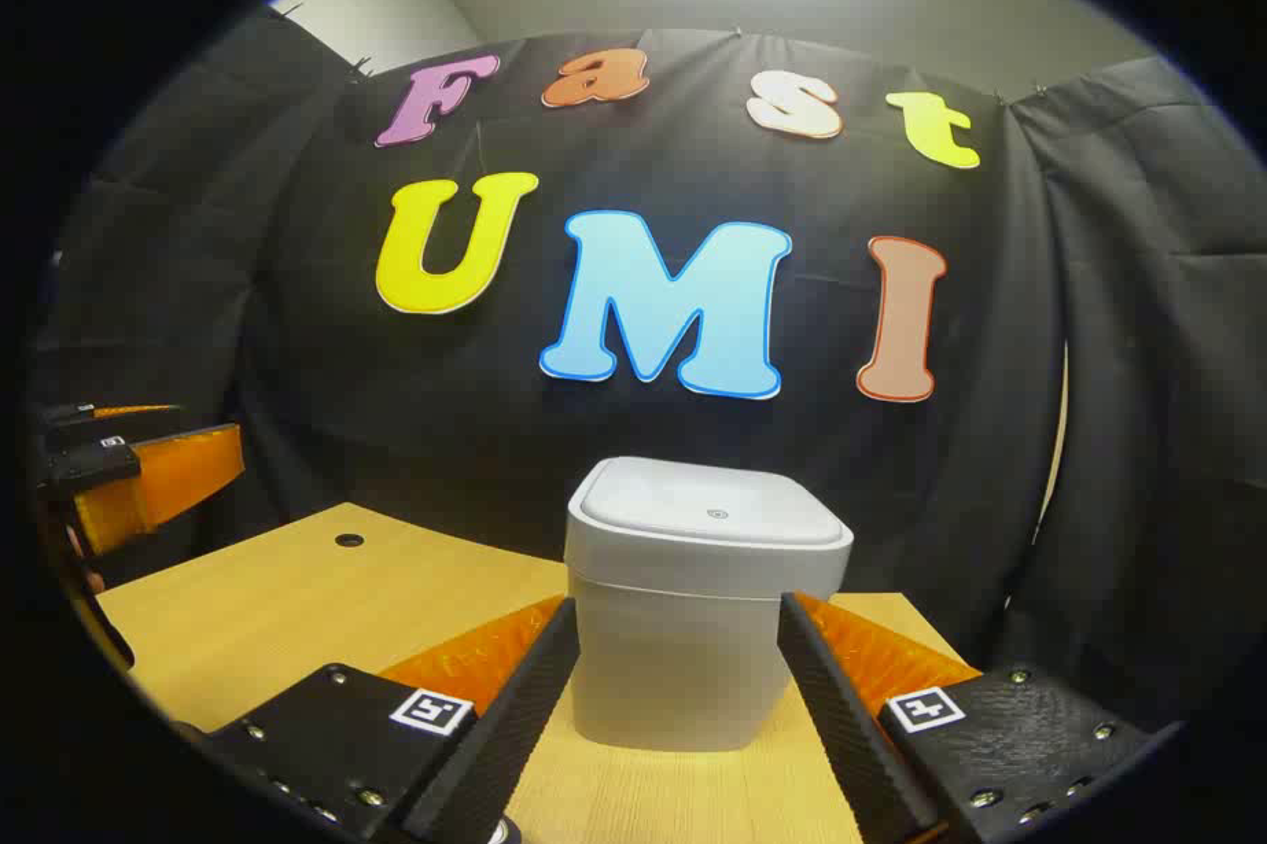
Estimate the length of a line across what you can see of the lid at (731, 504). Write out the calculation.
Physical size: about 18.9 cm
Opposite edges: (586, 488), (834, 517)
Size in the image = sqrt((834 - 586)^2 + (517 - 488)^2) = 250 px
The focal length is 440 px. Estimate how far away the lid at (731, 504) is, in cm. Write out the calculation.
Depth = focal length * physical size / size in the image = 440 * 18.9 / 250 = 33.3 cm
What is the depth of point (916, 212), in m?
0.592
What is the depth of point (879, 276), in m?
0.607
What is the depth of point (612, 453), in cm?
65.7
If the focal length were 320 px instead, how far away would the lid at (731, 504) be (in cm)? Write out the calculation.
Depth = focal length * physical size / size in the image = 320 * 18.9 / 250 = 24.2 cm
